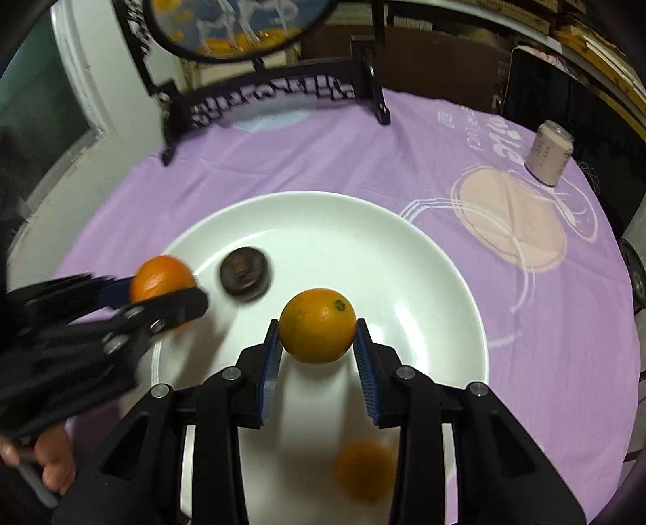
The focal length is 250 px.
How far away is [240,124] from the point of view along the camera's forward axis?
0.378m

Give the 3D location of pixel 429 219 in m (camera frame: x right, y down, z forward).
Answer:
(0.104, -0.042, 0.216)

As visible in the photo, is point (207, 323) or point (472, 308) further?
point (207, 323)

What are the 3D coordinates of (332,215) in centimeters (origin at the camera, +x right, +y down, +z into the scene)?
(1.0, -3.8, 19.3)

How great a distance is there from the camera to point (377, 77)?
11.87 inches

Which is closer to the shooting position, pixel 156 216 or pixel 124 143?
pixel 156 216

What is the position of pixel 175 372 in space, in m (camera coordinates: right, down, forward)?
(-0.109, 0.082, 0.152)

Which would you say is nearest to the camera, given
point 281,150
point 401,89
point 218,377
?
point 218,377

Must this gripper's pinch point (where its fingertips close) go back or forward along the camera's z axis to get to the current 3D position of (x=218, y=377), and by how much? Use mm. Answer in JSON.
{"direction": "back", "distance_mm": 55}

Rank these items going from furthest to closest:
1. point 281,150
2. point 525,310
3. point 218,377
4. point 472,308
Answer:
point 281,150 > point 525,310 > point 472,308 > point 218,377

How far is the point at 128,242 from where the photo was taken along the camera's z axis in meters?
0.246

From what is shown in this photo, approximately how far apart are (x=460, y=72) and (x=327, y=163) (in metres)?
0.873

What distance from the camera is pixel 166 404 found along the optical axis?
57mm

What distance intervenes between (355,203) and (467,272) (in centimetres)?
11.2

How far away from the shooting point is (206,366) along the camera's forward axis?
6.11 inches

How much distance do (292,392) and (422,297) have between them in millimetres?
107

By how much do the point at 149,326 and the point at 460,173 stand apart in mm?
327

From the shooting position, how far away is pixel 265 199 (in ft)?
0.645

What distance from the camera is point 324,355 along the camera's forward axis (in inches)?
4.11

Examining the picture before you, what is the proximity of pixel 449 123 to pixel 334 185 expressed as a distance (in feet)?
0.870

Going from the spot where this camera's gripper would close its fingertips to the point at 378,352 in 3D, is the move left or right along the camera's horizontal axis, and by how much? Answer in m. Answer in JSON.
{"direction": "right", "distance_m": 0.022}

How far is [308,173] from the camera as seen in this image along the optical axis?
0.265 metres

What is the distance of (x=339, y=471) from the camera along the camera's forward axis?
111 mm

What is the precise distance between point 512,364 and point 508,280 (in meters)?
0.074

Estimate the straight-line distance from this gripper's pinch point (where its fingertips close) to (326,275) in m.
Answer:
0.063

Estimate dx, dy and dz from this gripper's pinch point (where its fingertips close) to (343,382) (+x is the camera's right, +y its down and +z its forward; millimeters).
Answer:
(14, 39, 16)
